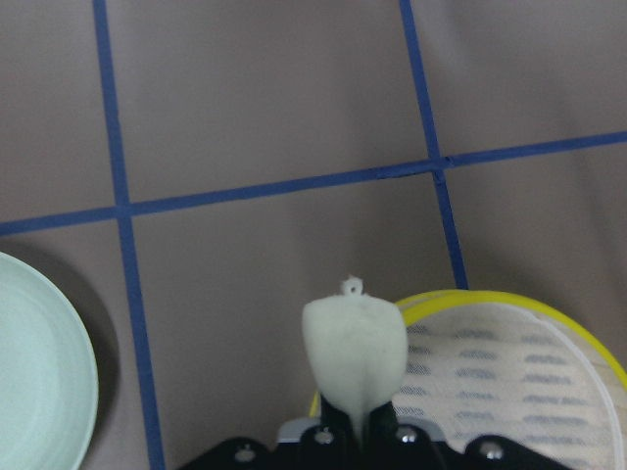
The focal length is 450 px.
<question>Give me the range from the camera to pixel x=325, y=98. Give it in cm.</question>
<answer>36.6</answer>
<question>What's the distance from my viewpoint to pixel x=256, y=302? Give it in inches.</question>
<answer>13.1</answer>
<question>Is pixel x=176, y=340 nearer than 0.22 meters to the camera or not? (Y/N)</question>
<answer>N</answer>
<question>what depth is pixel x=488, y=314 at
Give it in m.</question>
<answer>0.314</answer>
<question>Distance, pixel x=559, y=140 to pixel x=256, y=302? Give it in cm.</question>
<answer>28.9</answer>
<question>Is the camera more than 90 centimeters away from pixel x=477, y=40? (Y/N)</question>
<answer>N</answer>
